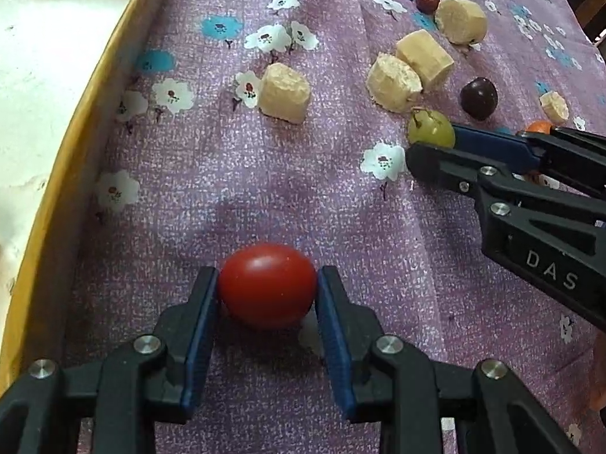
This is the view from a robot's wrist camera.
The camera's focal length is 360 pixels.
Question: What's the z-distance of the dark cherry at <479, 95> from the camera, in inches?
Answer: Looking through the camera, the dark cherry at <479, 95> is about 7.4 inches away.

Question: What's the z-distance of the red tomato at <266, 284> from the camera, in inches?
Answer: Looking through the camera, the red tomato at <266, 284> is about 4.2 inches away.

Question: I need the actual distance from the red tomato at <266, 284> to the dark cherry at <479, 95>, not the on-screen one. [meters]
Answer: The vector from the red tomato at <266, 284> to the dark cherry at <479, 95> has a length of 0.177 meters.

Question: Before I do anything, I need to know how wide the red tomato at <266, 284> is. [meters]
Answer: For the red tomato at <266, 284>, the width is 0.031 meters.

